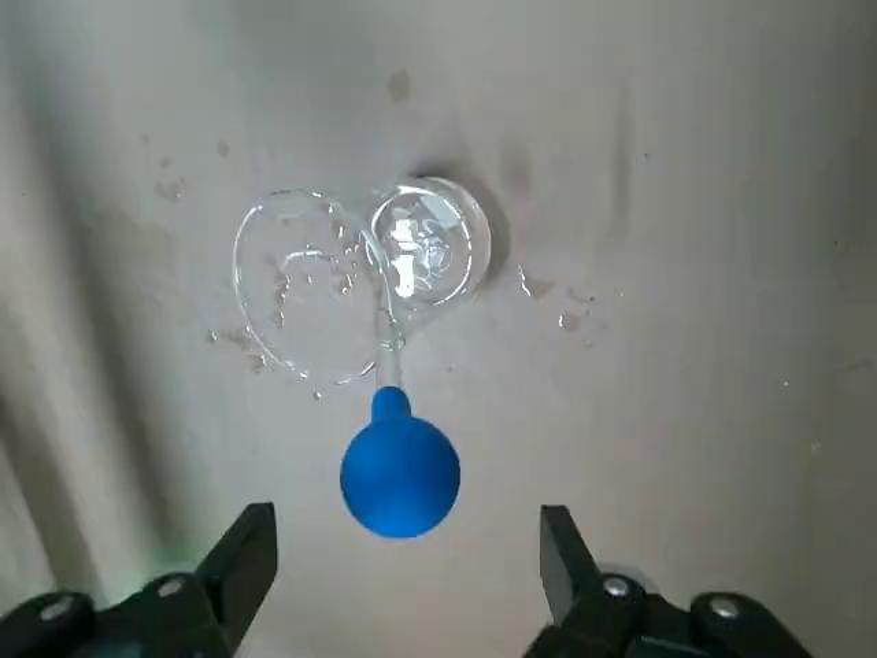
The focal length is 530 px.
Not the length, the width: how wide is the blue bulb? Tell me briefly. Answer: About 1.3 inches across.
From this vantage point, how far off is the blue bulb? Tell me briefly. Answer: 5.6 inches from the camera.
